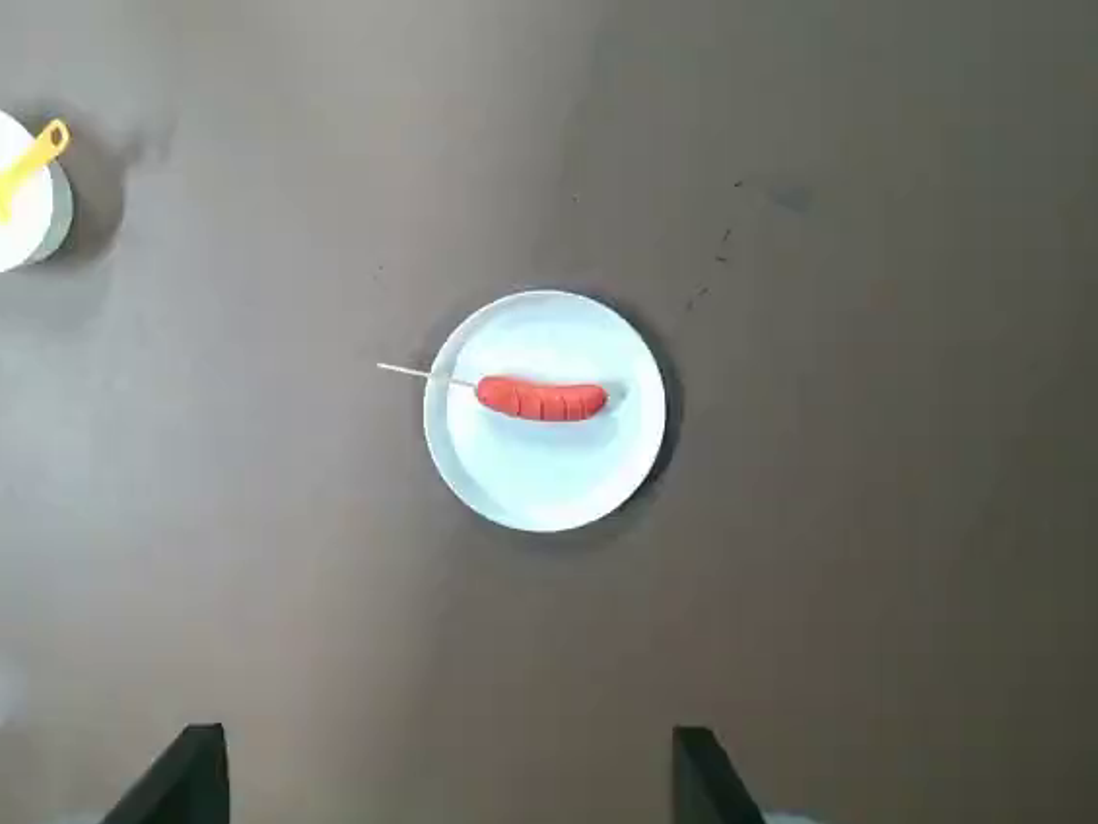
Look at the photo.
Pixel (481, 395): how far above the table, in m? It's 0.029 metres up.
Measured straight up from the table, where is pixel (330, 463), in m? It's 0.000 metres up.
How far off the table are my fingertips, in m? I'd estimate 0.447 metres.
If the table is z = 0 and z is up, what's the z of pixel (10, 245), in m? It's 0.022 metres up.
